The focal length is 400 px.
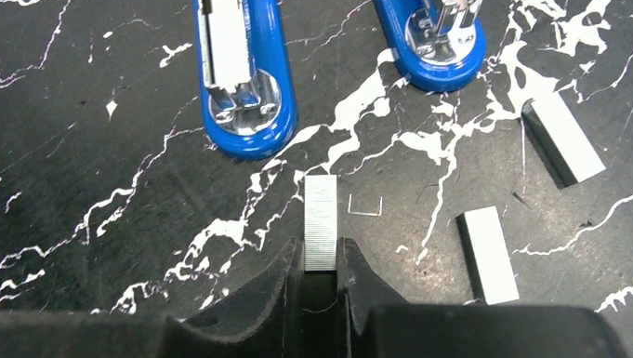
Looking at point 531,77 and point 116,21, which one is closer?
point 531,77

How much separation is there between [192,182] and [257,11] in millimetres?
76

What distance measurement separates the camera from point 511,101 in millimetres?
162

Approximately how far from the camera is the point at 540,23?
6.68 inches

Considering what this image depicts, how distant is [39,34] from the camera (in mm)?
187

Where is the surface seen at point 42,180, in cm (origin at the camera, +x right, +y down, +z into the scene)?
(-11.1, 0.1, 17.0)

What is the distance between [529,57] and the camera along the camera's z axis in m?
0.166

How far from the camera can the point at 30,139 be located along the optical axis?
0.573 ft

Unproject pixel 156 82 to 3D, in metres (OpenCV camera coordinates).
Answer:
(-0.067, -0.041, 0.177)

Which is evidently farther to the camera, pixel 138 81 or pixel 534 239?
pixel 138 81

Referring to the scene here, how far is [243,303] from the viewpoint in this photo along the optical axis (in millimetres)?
84

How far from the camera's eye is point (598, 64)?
0.535ft

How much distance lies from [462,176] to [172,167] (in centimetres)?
11.6

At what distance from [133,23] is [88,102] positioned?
4.0 centimetres

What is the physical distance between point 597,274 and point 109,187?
0.193 meters

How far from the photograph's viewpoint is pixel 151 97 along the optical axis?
175mm

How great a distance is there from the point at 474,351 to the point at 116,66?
189 mm

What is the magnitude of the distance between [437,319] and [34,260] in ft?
0.582

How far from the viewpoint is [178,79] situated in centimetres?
17.6

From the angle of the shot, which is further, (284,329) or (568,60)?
(568,60)

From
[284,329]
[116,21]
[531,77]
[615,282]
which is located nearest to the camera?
[284,329]

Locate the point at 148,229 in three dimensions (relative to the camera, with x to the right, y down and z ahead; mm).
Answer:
(-66, 20, 161)

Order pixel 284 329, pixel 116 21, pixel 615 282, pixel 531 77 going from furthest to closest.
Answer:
pixel 116 21, pixel 531 77, pixel 615 282, pixel 284 329
